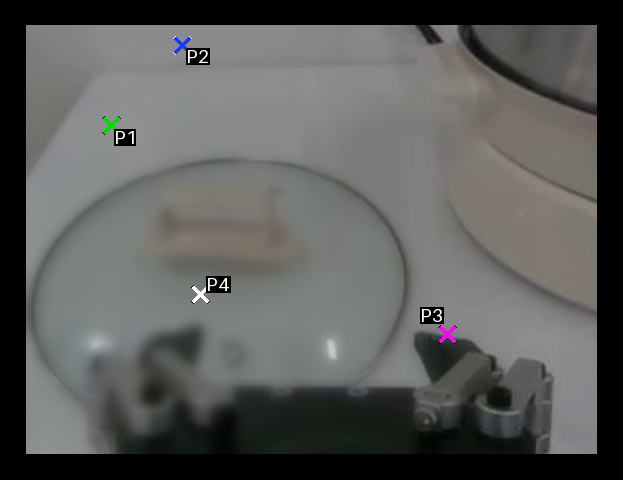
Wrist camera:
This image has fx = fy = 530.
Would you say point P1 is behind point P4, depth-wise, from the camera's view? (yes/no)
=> yes
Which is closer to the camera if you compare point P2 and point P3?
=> point P3
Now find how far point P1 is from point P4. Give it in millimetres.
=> 285
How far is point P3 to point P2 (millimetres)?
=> 491
